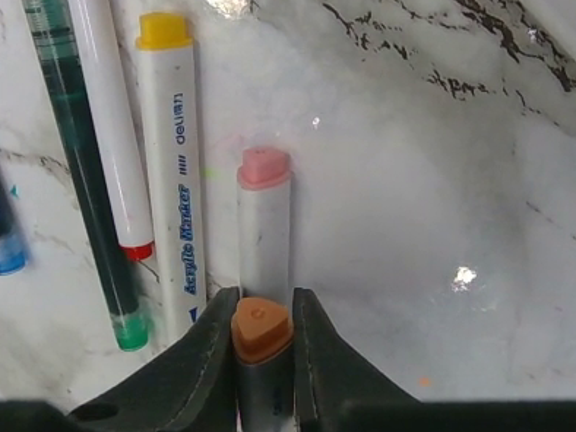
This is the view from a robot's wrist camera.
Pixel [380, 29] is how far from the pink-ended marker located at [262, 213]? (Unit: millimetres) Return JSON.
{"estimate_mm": 49}
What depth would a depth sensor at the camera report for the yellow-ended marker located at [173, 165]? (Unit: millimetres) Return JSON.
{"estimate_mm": 139}
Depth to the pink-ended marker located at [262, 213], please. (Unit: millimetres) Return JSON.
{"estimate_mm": 138}
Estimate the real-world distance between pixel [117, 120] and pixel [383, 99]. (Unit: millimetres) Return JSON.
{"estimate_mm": 64}
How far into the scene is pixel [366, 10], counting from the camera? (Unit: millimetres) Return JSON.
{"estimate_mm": 122}
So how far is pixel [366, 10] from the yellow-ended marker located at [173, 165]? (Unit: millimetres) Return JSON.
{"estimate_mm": 57}
